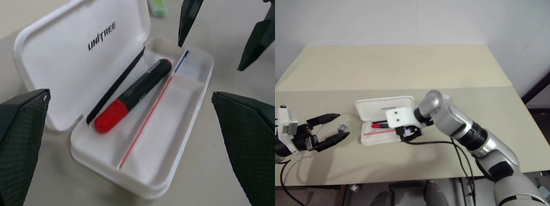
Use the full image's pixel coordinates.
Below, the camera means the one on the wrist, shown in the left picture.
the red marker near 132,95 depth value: 0.19 metres
